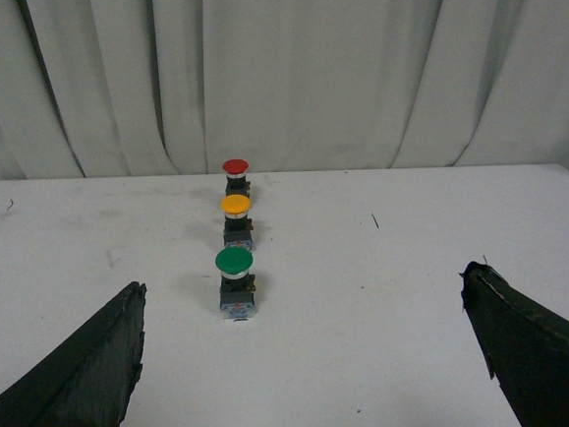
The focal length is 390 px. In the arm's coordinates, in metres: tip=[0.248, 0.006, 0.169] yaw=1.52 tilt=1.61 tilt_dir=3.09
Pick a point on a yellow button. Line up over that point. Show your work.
Yellow button: at (235, 218)
Where the gripper would land: below the image
Gap right in the image ≈ -0.042 m
Gap up in the image ≈ 0.336 m
Image right, in the arm's axes = (cos(yaw), sin(yaw)) = (cos(1.52), sin(1.52)) = (0.051, 0.999)
Image up, in the arm's axes = (-sin(yaw), cos(yaw)) = (-0.999, 0.051)
Move = gap right × image right + gap up × image up = -0.042 × (0.051, 0.999) + 0.336 × (-0.999, 0.051) = (-0.338, -0.025) m
Target = tip + move = (0.248, 0.006) + (-0.338, -0.025) = (-0.090, -0.019) m
Length of the move = √((-0.338)² + (-0.025)²) = 0.339 m
Lined up before moving (within 0.02 m)? 0.339 ≥ 0.02, so no
